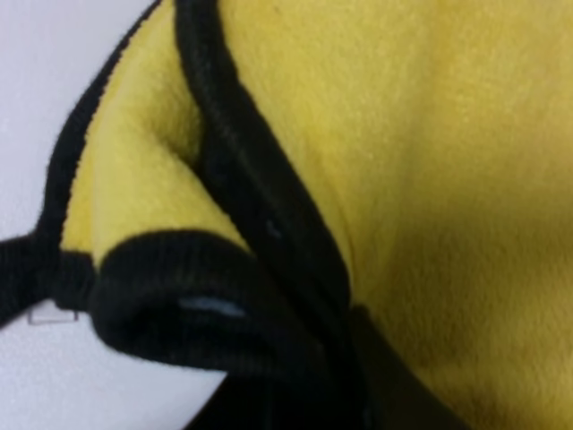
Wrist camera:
Looking through the camera, the spot at pixel (101, 40) is about 12.2 cm away.
The spot at pixel (82, 34) sits 12.1 cm from the camera.
As the crow flies, the spot at pixel (29, 49) to the spot at pixel (101, 30) is 1.6 cm.
The distance separating the spot at pixel (158, 128) and the spot at pixel (61, 46) is roughly 3.9 cm.
Taking depth into account, the spot at pixel (101, 40) and the spot at pixel (82, 34) are 0.4 cm apart.
